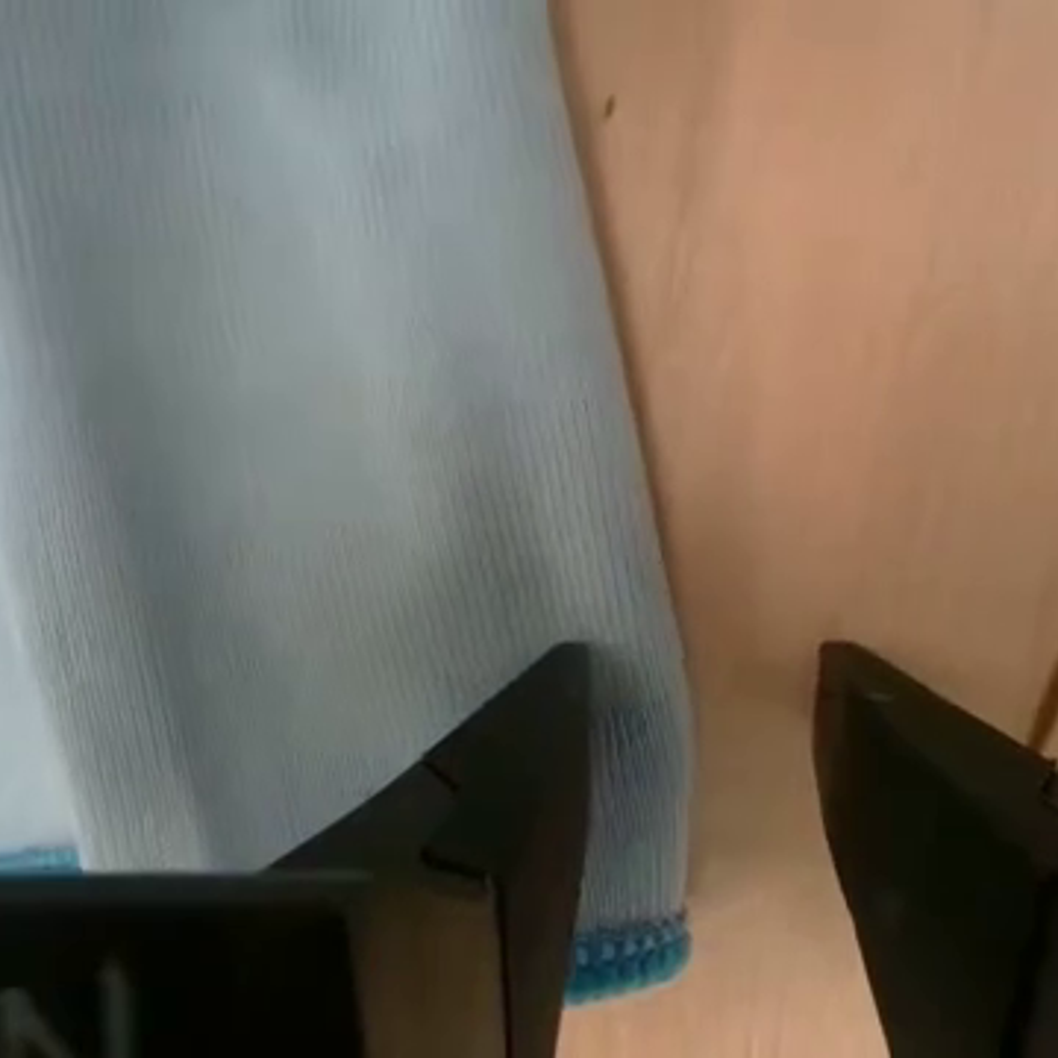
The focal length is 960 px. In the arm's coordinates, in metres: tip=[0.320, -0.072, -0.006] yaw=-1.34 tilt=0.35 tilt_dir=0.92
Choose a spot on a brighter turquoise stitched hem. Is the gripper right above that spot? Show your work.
Brighter turquoise stitched hem: pixel (630, 956)
Spot straight below the gripper: (696, 705)
Error right in the picture ≈ -0.007 m
Error up in the picture ≈ -0.031 m
Picture right, in the arm's axes = (cos(yaw), sin(yaw)) = (cos(-1.34), sin(-1.34)) = (0.229, -0.973)
Picture up, in the arm's axes = (-sin(yaw), cos(yaw)) = (0.973, 0.229)
Move = error right · picture right + error up · picture up = -0.007 · (0.229, -0.973) + (-0.031) · (0.973, 0.229) = (-0.032, 0.000) m
Target = tip + move = (0.320, -0.072) + (-0.032, 0.000) = (0.288, -0.072) m
Distance to move = √((-0.032)² + 0.000²) = 0.032 m
Lined up (within 0.02 m)? 0.032 ≥ 0.02, so no
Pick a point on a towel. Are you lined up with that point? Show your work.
Towel: pixel (151, 471)
Spot straight below the gripper: (696, 705)
Error right in the picture ≈ -0.062 m
Error up in the picture ≈ 0.027 m
Picture right, in the arm's axes = (cos(yaw), sin(yaw)) = (cos(-1.34), sin(-1.34)) = (0.229, -0.973)
Picture up, in the arm's axes = (-sin(yaw), cos(yaw)) = (0.973, 0.229)
Move = error right · picture right + error up · picture up = -0.062 · (0.229, -0.973) + 0.027 · (0.973, 0.229) = (0.012, 0.067) m
Target = tip + move = (0.320, -0.072) + (0.012, 0.067) = (0.332, -0.005) m
Distance to move = √(0.012² + 0.067²) = 0.068 m
Lined up (within 0.02 m)? 0.068 ≥ 0.02, so no
